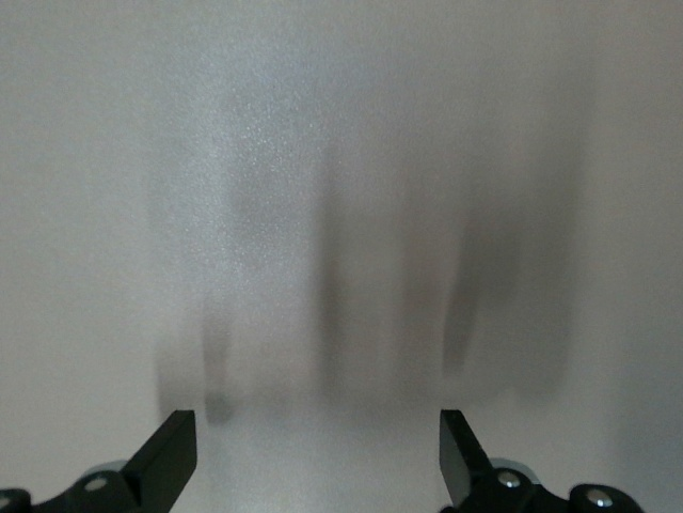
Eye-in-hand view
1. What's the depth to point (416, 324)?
About 0.155 meters
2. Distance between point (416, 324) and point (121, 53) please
About 0.140 meters
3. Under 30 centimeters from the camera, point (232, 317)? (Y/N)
Y
